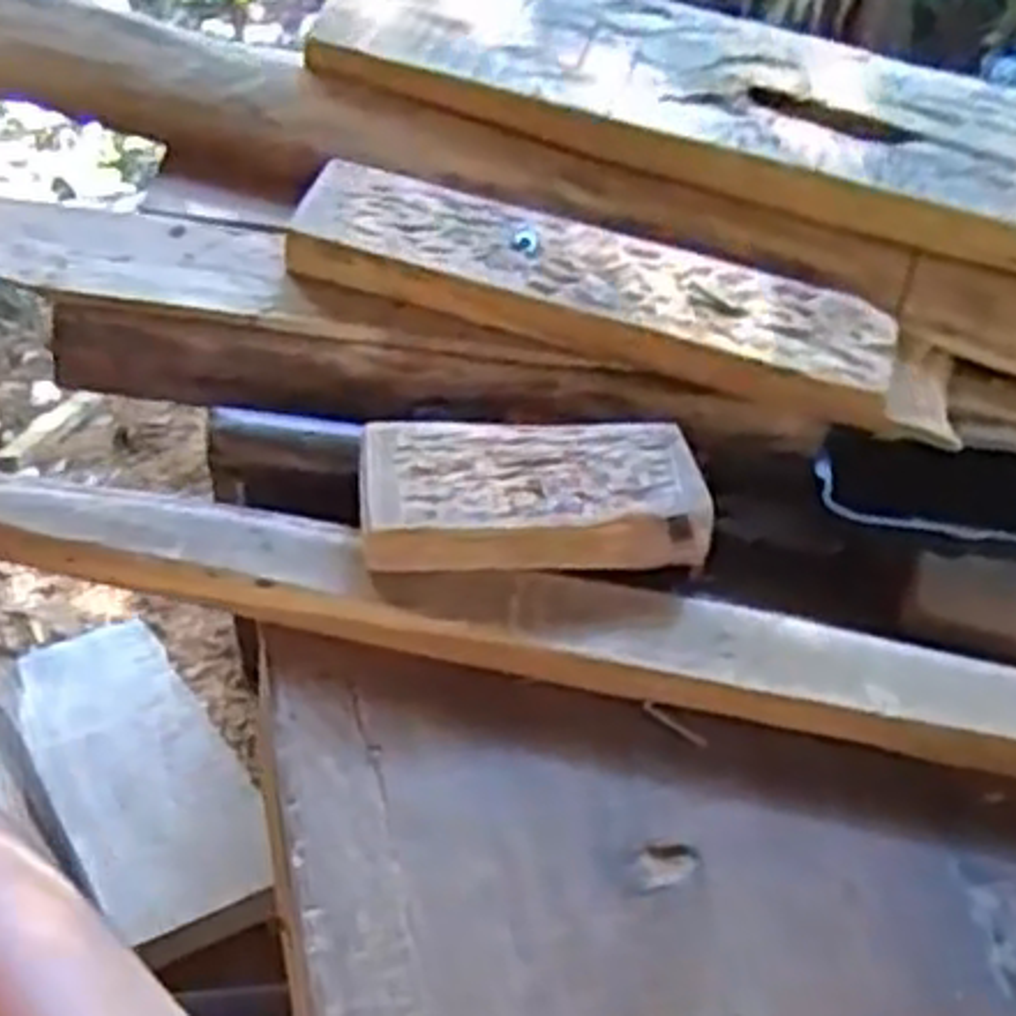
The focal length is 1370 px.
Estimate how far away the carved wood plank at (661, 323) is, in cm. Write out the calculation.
Edges: (293, 213), (945, 386)
Physical span: about 30.5 cm
Span in the image = sqrt((945 - 293)^2 + (386 - 213)^2) = 675 px
Distance = focal length * physical span / span in the image = 1370 * 30.5 / 675 = 61.9 cm
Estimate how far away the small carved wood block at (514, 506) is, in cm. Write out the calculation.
Edges: (359, 497), (712, 497)
Physical span: about 14.5 cm
Span in the image = 712 - 359 = 353 px
Distance = focal length * physical span / span in the image = 1370 * 14.5 / 353 = 56.3 cm
